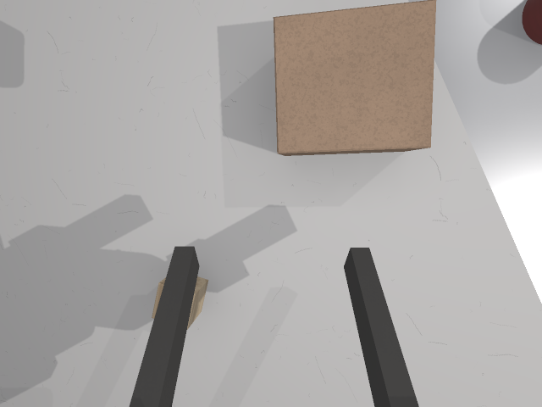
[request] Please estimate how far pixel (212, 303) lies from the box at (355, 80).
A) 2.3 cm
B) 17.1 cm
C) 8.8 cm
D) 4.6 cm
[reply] B)
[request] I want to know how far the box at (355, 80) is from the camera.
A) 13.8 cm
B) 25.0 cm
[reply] A)
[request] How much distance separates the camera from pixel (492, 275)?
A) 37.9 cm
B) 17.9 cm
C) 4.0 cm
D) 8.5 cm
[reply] B)
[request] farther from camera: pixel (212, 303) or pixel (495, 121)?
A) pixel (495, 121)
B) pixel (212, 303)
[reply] B)
